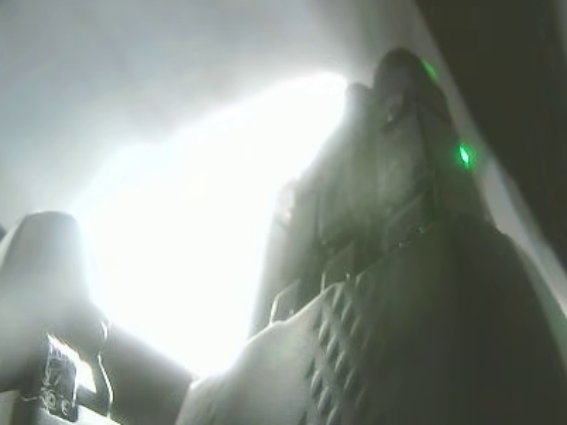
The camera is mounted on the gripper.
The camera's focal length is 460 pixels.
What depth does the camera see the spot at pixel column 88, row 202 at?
around 49.0 centimetres
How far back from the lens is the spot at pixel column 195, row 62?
around 38.2 centimetres
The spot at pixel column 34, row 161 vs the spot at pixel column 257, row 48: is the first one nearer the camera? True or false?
false
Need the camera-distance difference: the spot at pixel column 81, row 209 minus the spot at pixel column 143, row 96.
around 8.8 centimetres
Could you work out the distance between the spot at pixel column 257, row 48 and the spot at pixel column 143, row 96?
around 11.4 centimetres
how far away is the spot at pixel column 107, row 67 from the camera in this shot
around 40.3 centimetres
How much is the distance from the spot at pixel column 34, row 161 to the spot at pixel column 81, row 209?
around 6.5 centimetres
